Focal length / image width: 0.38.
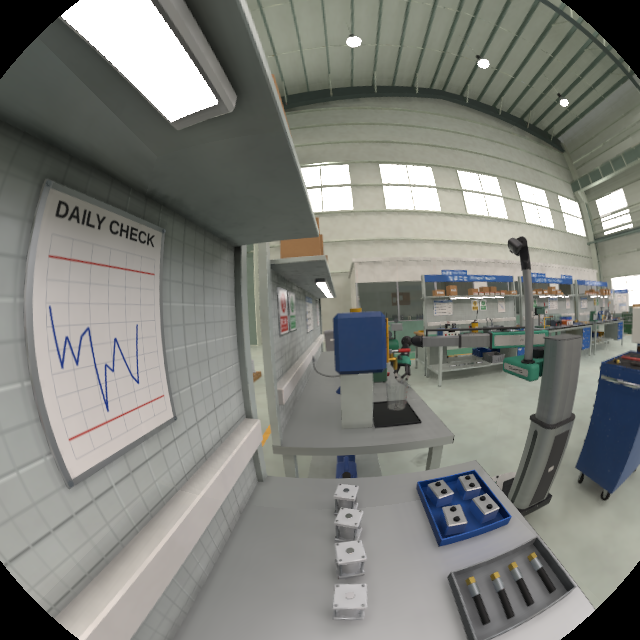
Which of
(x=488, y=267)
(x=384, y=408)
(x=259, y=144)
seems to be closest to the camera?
(x=259, y=144)

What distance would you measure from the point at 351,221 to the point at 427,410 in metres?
11.14

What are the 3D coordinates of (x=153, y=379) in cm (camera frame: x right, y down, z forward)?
(-24.4, 8.7, 28.8)

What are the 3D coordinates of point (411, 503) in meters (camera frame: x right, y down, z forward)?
(0.249, 0.500, 0.491)

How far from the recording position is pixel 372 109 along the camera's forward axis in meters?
10.49

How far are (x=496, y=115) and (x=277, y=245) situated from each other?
17976 mm

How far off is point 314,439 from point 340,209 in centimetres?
1159.3

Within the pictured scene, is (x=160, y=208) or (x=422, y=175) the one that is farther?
(x=422, y=175)

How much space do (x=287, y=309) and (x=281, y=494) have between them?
87.8cm

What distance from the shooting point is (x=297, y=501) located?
1.794ft

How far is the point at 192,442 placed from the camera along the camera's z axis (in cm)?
36.5

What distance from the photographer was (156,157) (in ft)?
0.63

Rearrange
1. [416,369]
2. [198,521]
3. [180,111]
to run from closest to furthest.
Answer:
[180,111] < [198,521] < [416,369]

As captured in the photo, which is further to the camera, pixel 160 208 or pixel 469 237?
pixel 469 237

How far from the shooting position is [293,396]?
1291 mm

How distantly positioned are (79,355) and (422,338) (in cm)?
149.9

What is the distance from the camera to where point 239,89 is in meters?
0.13

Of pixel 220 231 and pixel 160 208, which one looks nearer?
pixel 160 208

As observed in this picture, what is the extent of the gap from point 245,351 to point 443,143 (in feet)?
52.69

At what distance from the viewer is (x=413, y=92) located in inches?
380.71

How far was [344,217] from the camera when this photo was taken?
35.821 ft

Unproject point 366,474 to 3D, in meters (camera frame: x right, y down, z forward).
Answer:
(0.325, 1.080, 1.427)

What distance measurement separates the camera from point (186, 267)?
39.7 centimetres
